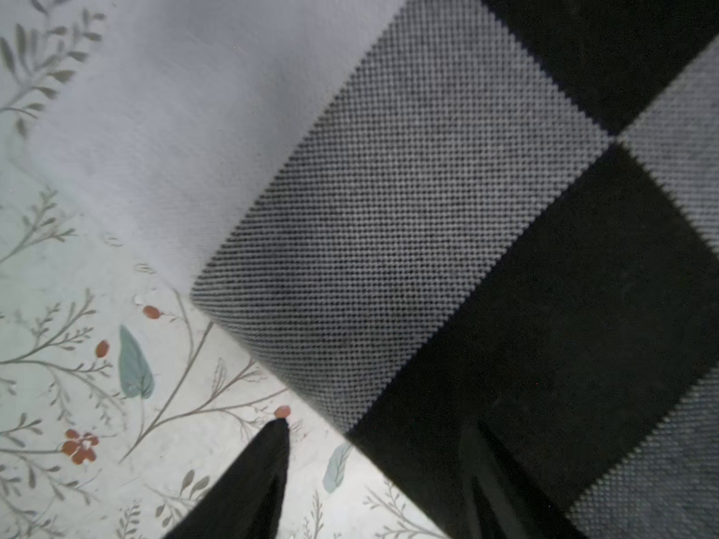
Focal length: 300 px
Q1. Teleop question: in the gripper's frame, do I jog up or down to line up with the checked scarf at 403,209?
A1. up

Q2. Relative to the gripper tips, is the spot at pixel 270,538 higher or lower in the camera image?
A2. lower

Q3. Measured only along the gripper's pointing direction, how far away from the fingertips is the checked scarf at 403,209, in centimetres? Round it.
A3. 4

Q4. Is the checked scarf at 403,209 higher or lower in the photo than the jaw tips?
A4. higher

